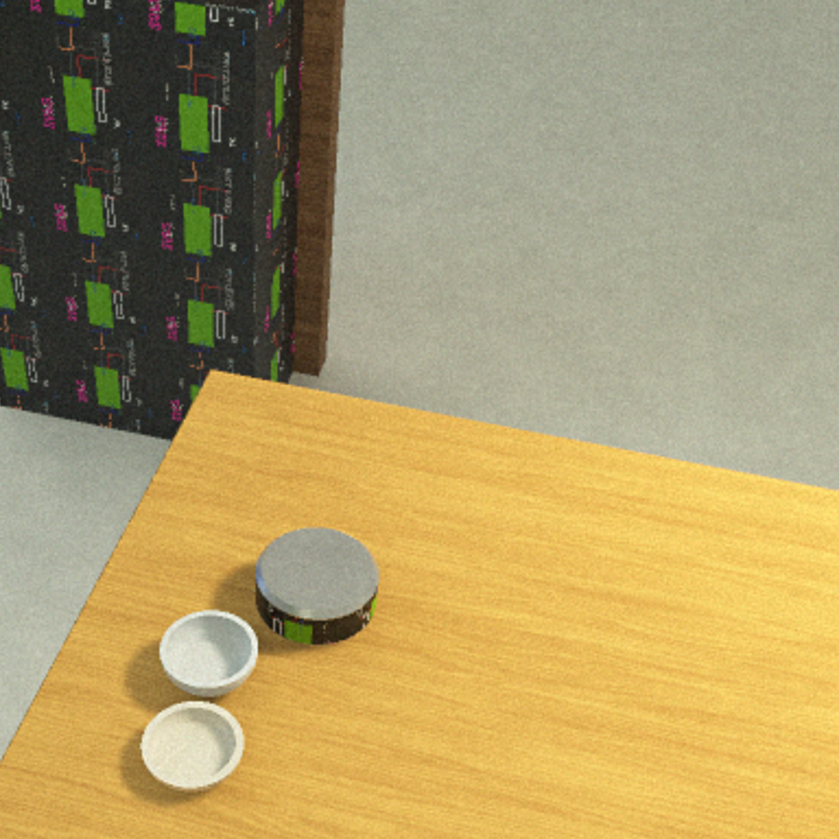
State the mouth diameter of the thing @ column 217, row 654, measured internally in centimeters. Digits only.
6

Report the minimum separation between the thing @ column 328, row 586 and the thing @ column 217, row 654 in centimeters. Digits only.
2

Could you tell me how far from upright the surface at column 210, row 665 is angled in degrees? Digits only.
90

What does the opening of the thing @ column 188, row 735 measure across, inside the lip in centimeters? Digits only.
5

